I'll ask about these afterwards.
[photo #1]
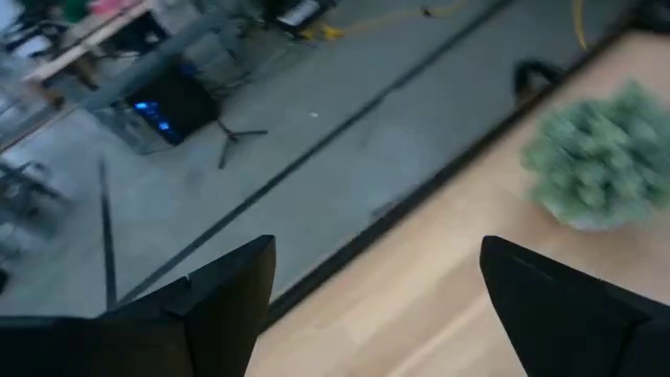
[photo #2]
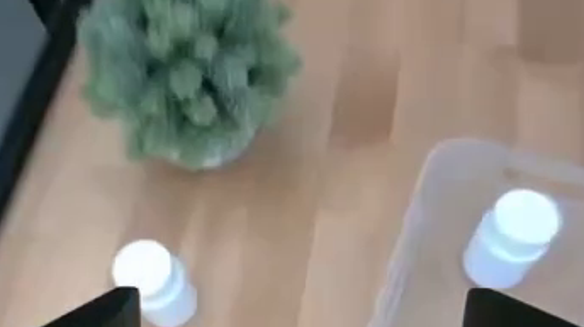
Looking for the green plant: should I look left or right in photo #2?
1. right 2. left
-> 2.
